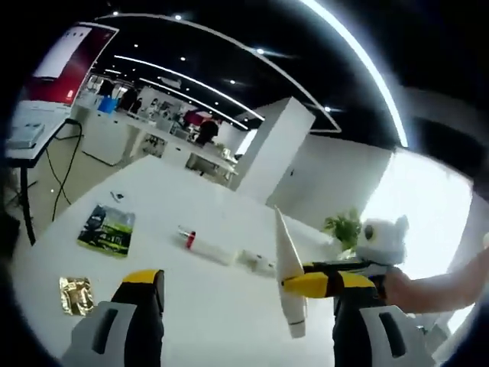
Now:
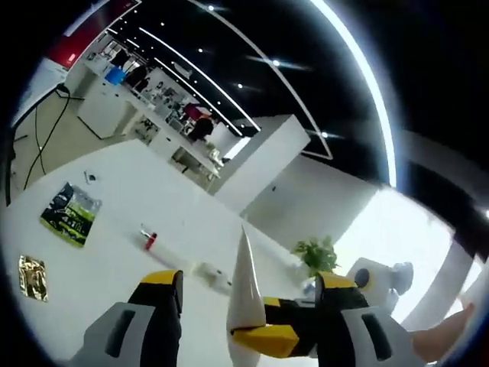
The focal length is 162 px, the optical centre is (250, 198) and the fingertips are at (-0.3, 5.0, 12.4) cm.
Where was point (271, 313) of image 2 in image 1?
[307, 269]
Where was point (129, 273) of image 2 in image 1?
[176, 272]
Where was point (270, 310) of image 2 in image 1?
[306, 268]
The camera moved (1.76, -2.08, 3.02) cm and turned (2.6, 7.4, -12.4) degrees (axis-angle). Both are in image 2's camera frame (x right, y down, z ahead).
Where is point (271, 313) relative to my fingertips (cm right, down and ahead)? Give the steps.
In image 1: (307, 269)
Lens distortion: too large to triangulate
Estimated depth ≈ 13.7 cm
Right of the camera ≈ 2.2 cm
Down from the camera ≈ 11.9 cm
From the fingertips = (right, down, depth) − fingertips = (2.2, 11.9, 13.7) − (-0.3, 5.0, 12.4) = (2.5, 6.9, 1.3) cm
Between the fingers? no
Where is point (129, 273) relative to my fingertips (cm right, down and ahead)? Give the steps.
In image 1: (176, 272)
Lens distortion: too large to triangulate
Estimated depth ≈ 22.1 cm
Right of the camera ≈ -23.3 cm
Down from the camera ≈ 14.3 cm
From the fingertips = (right, down, depth) − fingertips = (-23.3, 14.3, 22.1) − (-0.3, 5.0, 12.4) = (-23.0, 9.3, 9.7) cm
Between the fingers? no
